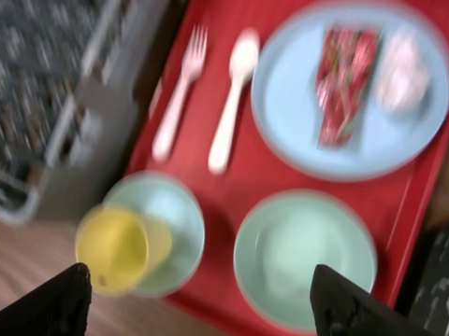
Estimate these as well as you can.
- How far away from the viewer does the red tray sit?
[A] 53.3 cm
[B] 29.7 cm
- [B]
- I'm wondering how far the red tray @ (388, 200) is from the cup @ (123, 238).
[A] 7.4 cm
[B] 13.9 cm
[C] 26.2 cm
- [C]
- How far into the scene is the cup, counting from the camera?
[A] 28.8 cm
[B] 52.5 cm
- [A]
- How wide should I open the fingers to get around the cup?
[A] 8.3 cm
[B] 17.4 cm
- [A]
